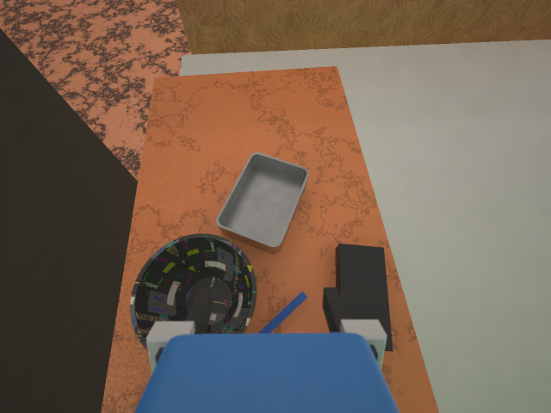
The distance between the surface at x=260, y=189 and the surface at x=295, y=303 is 18 centimeters.
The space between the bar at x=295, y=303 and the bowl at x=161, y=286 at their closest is 3 centimeters.
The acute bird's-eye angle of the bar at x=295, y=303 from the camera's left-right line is 41 degrees.
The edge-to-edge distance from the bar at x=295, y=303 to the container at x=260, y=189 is 6 centimeters.
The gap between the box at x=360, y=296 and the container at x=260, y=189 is 7 centimeters.
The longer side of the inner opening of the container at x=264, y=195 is 13 centimeters.
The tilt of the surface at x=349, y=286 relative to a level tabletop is 0 degrees.
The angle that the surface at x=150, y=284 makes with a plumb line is 14 degrees.
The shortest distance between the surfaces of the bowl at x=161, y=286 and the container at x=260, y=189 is 3 centimeters.
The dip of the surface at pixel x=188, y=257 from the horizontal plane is 63 degrees.
